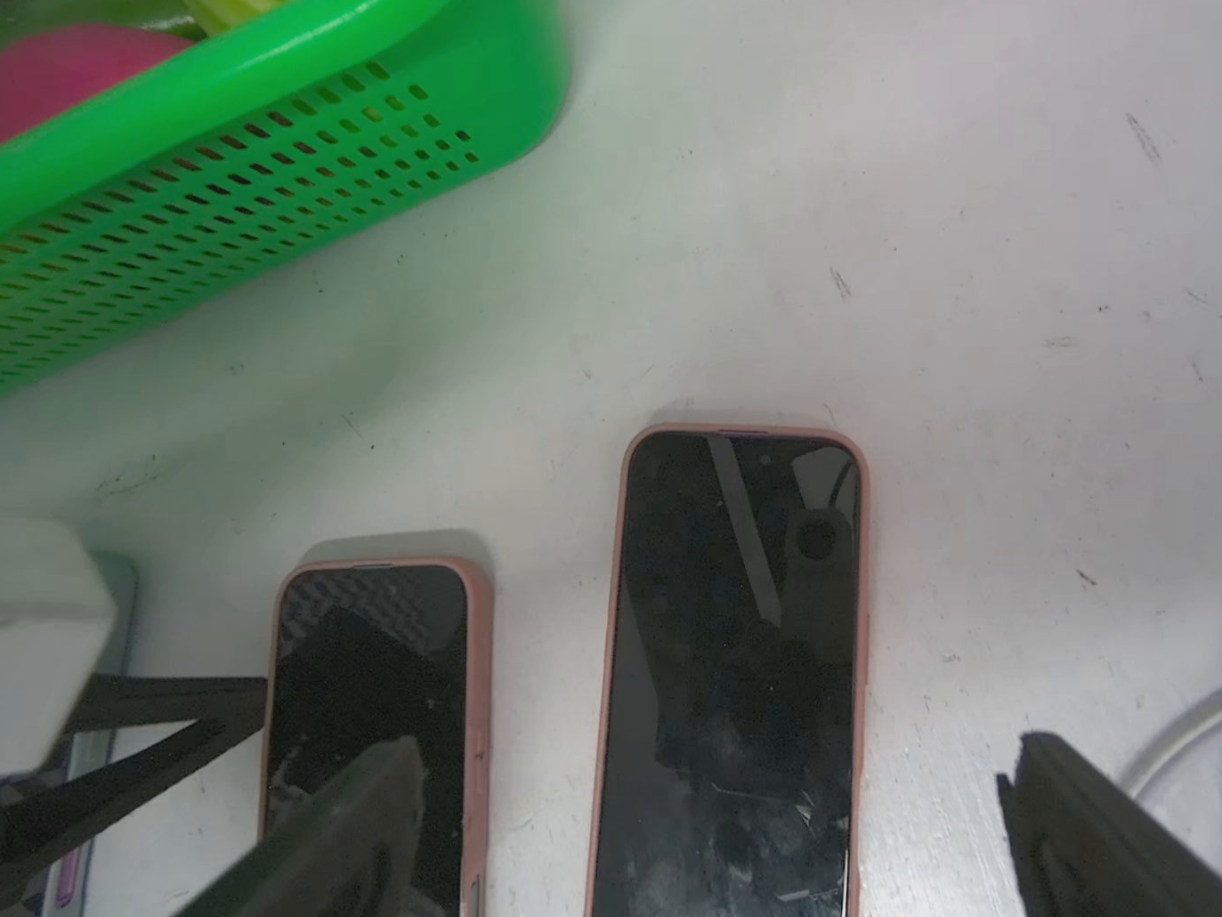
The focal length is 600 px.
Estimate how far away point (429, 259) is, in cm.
21.8
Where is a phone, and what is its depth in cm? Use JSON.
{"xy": [722, 844], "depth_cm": 16.1}
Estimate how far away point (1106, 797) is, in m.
0.07
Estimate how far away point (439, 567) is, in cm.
19.0
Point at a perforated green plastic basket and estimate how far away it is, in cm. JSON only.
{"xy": [389, 87], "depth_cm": 16.2}
